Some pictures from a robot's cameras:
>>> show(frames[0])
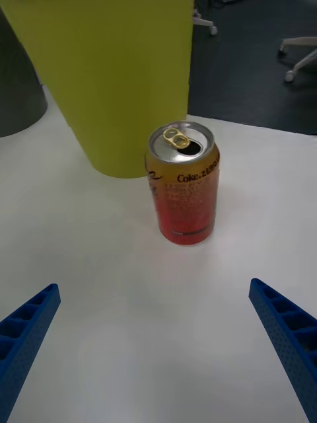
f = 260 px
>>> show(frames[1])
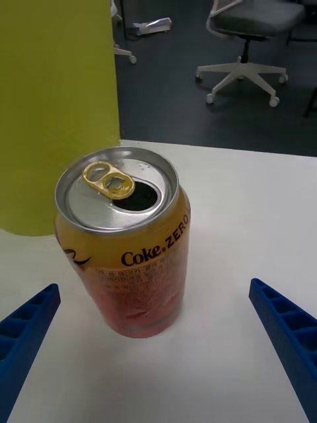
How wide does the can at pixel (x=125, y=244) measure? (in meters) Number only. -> 0.060
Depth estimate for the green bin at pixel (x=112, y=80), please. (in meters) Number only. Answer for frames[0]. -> 0.254
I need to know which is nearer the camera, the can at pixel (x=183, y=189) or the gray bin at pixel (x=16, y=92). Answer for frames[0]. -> can
